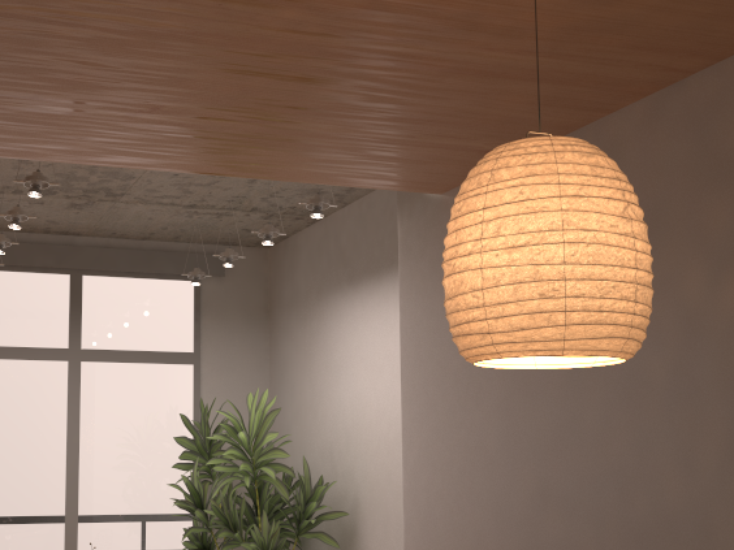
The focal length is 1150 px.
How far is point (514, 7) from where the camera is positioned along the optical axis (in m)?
3.19

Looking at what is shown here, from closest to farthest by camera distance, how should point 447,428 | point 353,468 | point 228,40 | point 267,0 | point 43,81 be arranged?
point 267,0
point 228,40
point 43,81
point 447,428
point 353,468

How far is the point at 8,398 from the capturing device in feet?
28.2

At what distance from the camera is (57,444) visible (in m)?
8.68

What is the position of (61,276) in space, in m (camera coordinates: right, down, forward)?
(-2.41, 0.01, 8.91)

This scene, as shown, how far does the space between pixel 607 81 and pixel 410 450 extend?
2258mm

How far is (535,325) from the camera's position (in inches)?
85.2

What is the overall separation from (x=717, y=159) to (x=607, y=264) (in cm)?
164

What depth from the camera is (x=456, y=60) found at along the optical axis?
3.58m

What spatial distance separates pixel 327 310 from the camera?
8405 millimetres

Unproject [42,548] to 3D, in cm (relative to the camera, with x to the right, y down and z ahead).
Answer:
(-247, 208, 852)

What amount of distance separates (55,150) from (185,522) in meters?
5.20

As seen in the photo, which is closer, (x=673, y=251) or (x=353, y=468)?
(x=673, y=251)

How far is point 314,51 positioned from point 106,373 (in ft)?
19.6

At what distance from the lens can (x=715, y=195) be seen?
3651 millimetres

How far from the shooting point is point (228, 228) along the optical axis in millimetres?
8842

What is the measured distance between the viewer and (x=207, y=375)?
9272 mm

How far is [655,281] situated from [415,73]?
105cm

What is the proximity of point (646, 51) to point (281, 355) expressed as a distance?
19.8 ft

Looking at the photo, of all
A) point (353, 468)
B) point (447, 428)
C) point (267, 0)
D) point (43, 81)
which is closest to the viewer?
point (267, 0)

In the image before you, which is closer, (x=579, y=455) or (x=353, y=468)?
(x=579, y=455)

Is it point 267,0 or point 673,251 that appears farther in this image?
point 673,251

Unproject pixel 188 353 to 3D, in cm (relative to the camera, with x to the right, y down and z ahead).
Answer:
(-145, 63, 922)
